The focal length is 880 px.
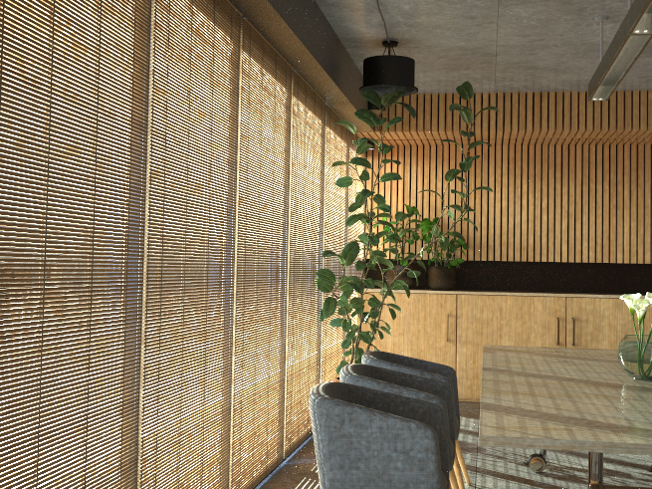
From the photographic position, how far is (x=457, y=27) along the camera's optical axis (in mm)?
7155

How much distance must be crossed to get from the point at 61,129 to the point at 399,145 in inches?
320

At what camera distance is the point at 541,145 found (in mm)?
10946

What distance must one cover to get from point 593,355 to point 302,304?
2.39m

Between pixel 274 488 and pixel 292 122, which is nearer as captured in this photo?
pixel 274 488

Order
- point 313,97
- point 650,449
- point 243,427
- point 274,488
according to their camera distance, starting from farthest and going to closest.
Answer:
point 313,97
point 274,488
point 243,427
point 650,449

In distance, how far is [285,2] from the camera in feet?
18.2

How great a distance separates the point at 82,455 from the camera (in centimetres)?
341

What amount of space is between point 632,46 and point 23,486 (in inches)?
165

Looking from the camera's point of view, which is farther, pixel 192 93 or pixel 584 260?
pixel 584 260

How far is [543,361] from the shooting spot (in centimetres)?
585

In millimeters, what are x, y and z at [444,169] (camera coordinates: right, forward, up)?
(1474, 10948, 930)

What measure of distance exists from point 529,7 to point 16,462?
200 inches

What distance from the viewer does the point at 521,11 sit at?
263 inches

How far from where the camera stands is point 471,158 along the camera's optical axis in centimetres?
836

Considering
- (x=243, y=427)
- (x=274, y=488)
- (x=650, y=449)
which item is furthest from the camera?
(x=274, y=488)

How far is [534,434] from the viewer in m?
3.21

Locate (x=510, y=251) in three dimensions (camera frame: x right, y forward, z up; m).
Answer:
(2.25, 10.78, -0.08)

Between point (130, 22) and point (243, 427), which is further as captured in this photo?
point (243, 427)

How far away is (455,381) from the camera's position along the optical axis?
248 inches

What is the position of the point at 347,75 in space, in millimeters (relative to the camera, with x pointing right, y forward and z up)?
(202, 8083, 1557)

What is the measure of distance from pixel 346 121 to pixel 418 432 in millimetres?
4942

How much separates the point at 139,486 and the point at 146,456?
0.46 feet
